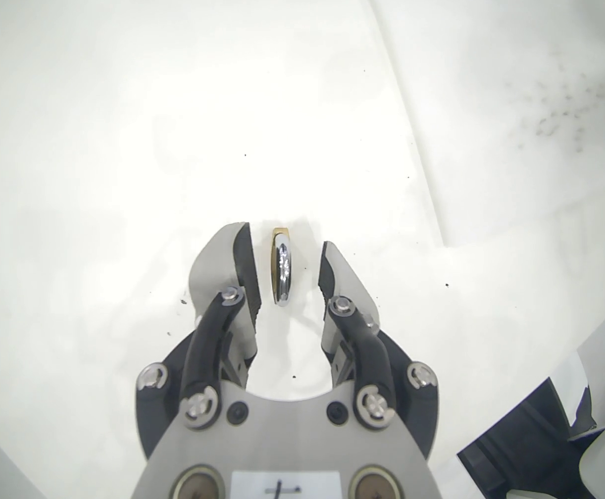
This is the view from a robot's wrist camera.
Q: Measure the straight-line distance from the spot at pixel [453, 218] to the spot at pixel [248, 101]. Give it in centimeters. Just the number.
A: 17.7
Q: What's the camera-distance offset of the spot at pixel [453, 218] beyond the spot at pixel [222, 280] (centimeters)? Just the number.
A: 9.5
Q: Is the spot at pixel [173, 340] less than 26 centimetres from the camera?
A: yes
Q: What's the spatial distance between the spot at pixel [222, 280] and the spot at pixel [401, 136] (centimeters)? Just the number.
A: 16.6
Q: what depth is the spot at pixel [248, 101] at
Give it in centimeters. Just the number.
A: 16.2
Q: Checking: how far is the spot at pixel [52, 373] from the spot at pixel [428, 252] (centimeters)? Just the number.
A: 30.2
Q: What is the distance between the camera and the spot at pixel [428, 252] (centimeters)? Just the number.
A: 18.7
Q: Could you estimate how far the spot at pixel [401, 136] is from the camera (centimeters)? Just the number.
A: 17.7
